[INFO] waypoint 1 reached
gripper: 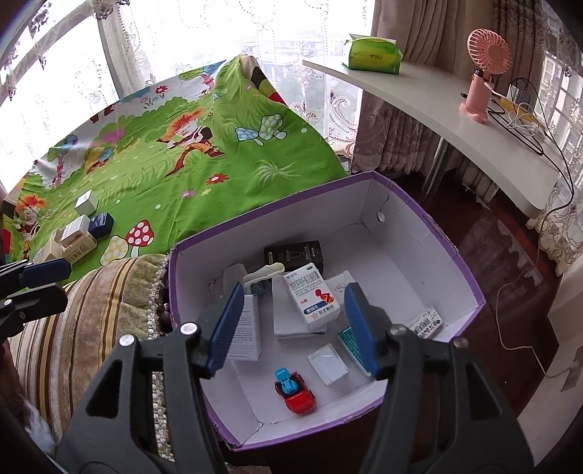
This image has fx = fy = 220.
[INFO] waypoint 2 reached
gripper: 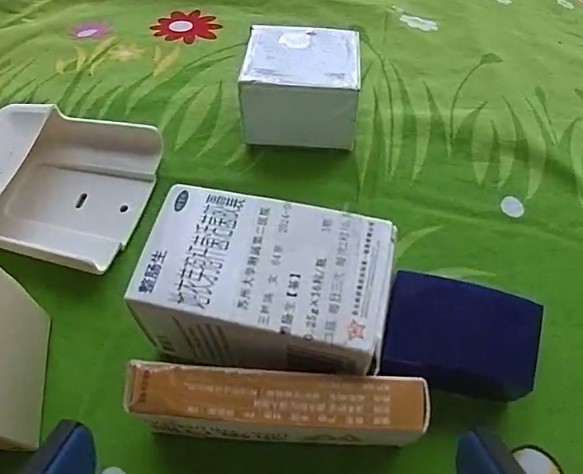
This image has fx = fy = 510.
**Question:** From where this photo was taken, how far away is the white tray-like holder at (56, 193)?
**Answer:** 19.5 centimetres

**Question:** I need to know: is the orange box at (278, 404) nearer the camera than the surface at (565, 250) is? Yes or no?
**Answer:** yes

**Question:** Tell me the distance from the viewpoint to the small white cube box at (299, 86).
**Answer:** 17.9 centimetres

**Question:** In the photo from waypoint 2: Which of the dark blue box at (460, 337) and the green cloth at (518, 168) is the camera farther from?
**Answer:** the green cloth

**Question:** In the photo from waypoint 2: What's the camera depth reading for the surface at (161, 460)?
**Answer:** 14.2 centimetres

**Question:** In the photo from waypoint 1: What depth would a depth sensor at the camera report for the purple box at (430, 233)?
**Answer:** 24.9 centimetres

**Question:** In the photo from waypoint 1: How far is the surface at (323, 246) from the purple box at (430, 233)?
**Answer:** 17.1 centimetres

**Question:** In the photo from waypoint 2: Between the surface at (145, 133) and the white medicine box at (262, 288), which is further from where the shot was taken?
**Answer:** the surface at (145, 133)

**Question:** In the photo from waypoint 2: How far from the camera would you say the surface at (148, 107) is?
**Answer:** 22.2 centimetres

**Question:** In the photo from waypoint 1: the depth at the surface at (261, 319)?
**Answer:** 29.2 centimetres

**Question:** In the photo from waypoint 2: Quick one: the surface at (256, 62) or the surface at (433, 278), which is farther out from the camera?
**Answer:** the surface at (256, 62)

